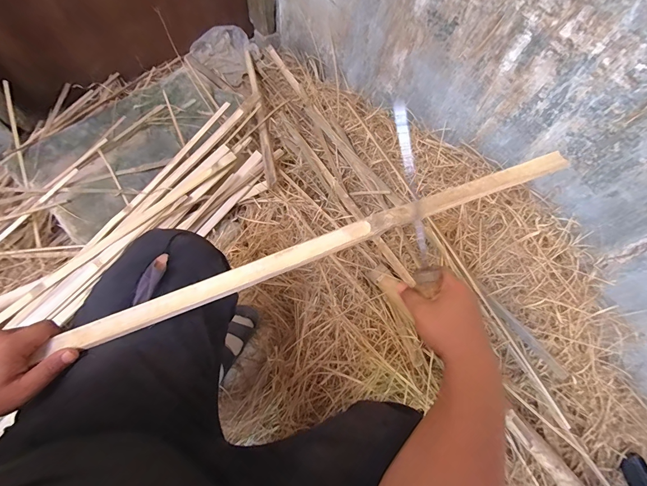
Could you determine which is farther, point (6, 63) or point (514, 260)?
point (6, 63)

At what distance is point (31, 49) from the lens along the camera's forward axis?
2.877ft

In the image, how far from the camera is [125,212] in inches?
31.62

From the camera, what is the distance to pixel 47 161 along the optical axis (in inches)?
32.56

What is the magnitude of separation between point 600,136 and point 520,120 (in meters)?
0.14

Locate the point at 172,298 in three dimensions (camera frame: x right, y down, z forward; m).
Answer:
(-0.187, 0.068, 0.400)

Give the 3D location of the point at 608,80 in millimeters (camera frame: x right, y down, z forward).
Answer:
(455, -259, 514)

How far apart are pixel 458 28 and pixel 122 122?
0.87m

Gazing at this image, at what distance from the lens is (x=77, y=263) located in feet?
2.50

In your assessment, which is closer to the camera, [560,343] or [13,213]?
[560,343]

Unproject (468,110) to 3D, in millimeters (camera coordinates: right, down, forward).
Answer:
(336, -308, 748)

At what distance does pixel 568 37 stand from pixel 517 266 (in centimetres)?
42.8

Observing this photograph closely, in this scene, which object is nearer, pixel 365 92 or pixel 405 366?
pixel 405 366

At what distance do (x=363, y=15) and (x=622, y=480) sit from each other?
1.24 metres

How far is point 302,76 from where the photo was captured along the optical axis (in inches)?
44.30

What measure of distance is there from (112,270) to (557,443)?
0.93 metres

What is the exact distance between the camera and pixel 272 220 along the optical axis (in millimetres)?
844

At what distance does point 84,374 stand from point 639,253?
923 mm

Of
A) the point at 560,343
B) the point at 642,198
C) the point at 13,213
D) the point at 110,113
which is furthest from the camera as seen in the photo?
the point at 110,113

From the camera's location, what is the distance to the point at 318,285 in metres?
0.73

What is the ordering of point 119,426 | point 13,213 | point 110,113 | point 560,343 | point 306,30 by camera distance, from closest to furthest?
point 119,426 < point 560,343 < point 13,213 < point 110,113 < point 306,30

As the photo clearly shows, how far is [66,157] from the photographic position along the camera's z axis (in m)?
0.84

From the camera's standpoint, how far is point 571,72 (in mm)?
549
